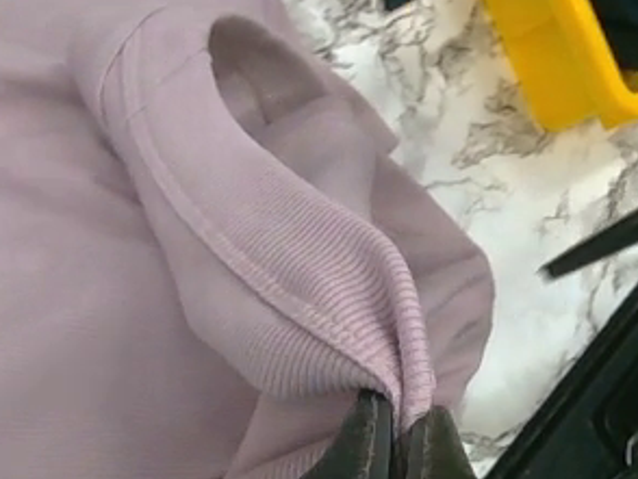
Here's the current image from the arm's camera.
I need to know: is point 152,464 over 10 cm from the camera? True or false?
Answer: true
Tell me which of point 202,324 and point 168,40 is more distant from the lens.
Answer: point 168,40
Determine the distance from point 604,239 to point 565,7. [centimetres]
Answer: 20.0 cm
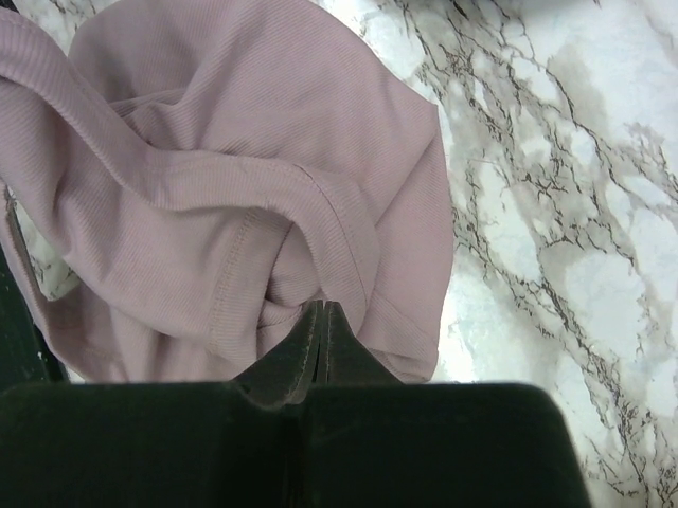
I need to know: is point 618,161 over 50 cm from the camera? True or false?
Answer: false
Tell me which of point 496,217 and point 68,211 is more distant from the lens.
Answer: point 496,217
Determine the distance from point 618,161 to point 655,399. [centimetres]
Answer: 14.1 cm
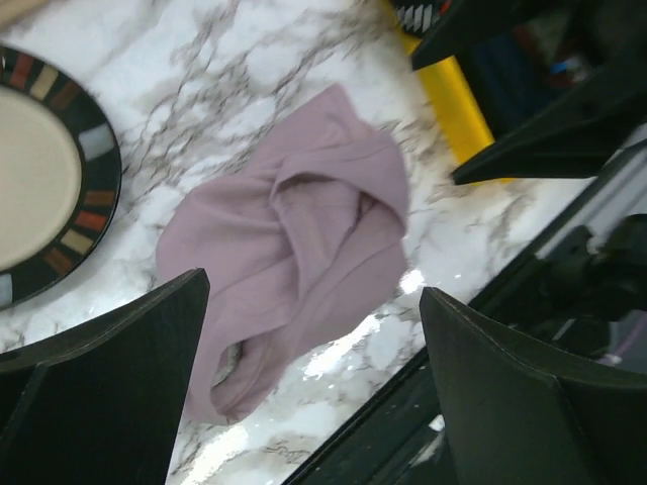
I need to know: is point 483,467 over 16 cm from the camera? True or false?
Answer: false
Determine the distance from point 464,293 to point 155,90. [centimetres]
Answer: 37.6 cm
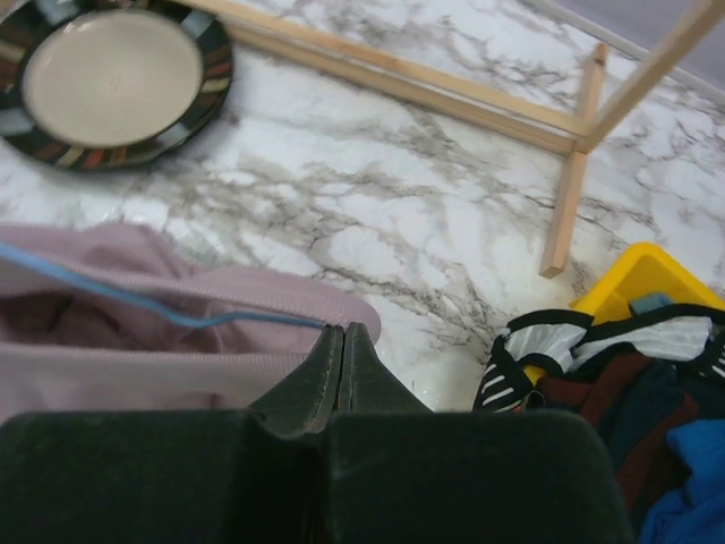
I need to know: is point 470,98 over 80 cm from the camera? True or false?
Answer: false
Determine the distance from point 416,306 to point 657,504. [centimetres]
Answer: 20.7 cm
